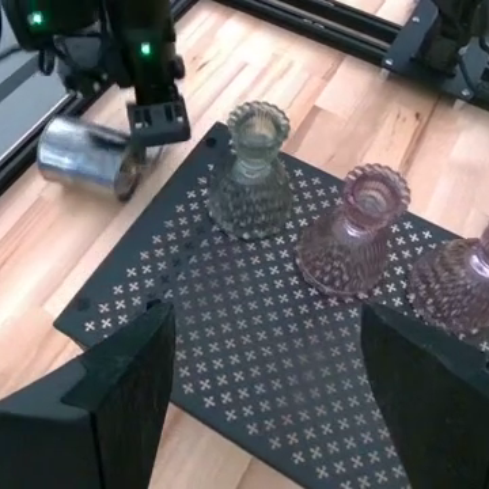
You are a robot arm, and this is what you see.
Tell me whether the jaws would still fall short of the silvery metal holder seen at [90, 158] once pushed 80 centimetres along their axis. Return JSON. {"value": false}
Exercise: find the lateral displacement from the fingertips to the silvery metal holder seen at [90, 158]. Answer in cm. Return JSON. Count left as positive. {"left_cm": 15.0}
